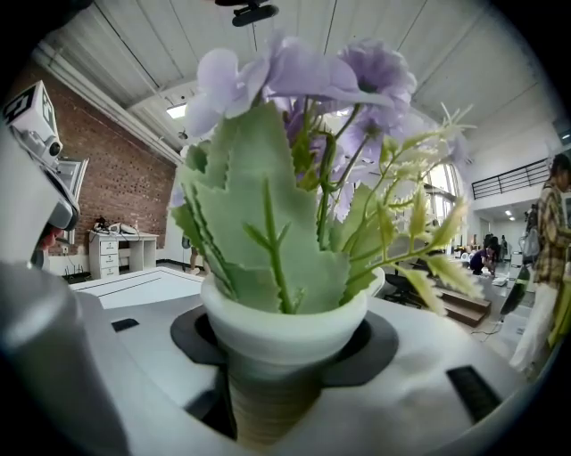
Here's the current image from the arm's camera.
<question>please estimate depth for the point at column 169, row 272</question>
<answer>About 48.3 centimetres.</answer>
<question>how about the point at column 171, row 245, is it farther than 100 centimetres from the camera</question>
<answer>Yes.</answer>
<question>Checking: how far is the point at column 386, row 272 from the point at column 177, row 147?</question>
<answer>About 530.7 centimetres.</answer>
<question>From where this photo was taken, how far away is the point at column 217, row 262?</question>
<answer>About 5.3 centimetres.</answer>
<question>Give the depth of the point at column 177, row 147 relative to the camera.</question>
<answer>About 260.7 centimetres.</answer>
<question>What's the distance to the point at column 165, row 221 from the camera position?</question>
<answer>About 276.0 centimetres.</answer>
